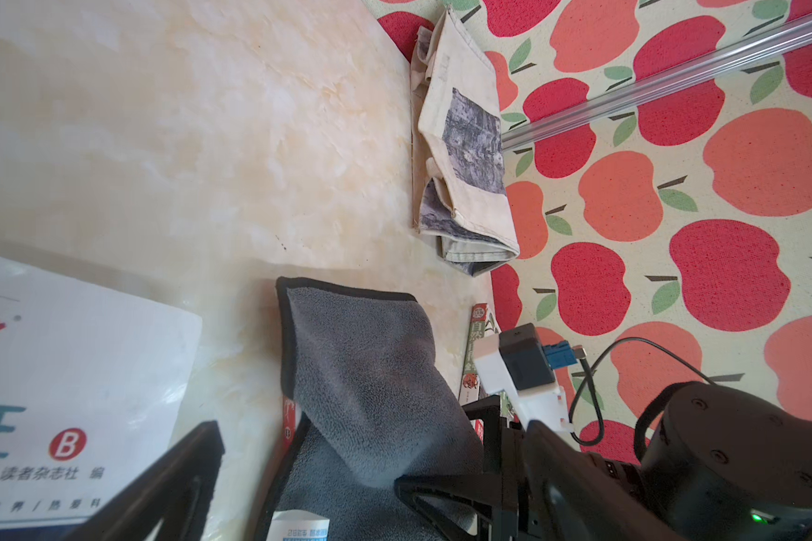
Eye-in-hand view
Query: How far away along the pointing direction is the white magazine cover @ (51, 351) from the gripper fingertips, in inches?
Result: Projected onto the approach axis, the distance from the fingertips to the white magazine cover @ (51, 351) comes to 1.4 in.
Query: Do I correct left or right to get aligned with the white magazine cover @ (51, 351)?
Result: For alignment with the white magazine cover @ (51, 351), the direction of travel is left.
